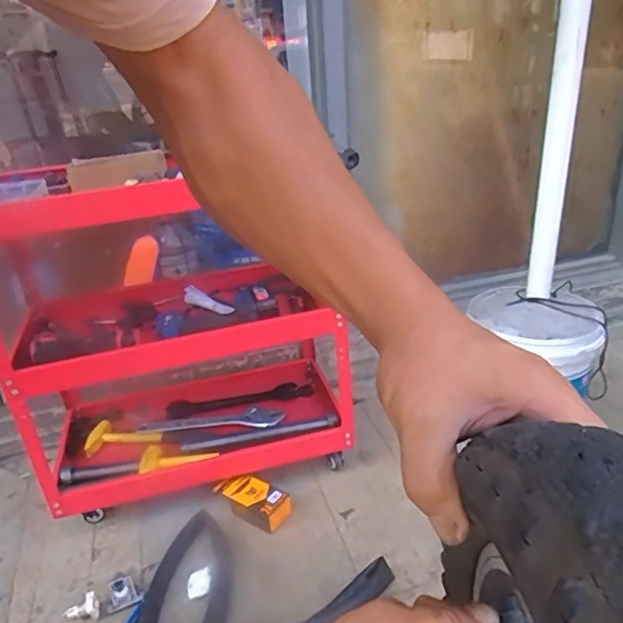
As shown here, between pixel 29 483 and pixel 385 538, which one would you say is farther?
pixel 29 483

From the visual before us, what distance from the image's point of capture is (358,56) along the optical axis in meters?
1.272

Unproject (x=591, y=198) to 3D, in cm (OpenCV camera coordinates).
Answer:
(90.3, -36.6, 179.8)

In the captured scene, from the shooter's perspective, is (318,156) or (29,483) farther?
(29,483)

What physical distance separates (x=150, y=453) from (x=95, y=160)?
613 mm

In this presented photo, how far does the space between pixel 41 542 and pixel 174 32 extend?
1.154m

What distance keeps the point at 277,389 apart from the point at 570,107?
0.918 metres

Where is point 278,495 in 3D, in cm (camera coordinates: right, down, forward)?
(-6.8, 37.9, 114.7)

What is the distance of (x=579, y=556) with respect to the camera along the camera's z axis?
0.324ft

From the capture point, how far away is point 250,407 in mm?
1360

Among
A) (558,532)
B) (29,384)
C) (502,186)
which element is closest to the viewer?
(558,532)

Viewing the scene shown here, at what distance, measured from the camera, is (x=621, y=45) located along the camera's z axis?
5.266ft

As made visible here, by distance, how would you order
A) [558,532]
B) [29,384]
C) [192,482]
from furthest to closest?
[192,482] → [29,384] → [558,532]

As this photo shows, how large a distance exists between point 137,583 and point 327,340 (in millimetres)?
737

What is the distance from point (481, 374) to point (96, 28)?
25.4 cm

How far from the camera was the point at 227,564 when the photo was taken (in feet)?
3.458

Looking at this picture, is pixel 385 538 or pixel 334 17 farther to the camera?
pixel 334 17

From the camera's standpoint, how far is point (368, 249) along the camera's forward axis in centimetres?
28.0

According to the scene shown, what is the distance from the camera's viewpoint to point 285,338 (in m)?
1.131

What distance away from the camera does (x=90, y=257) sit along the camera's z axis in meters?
1.721

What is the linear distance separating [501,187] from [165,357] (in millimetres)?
1154

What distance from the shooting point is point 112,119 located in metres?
2.536

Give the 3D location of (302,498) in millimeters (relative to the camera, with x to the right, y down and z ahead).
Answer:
(-20, 401, 1192)
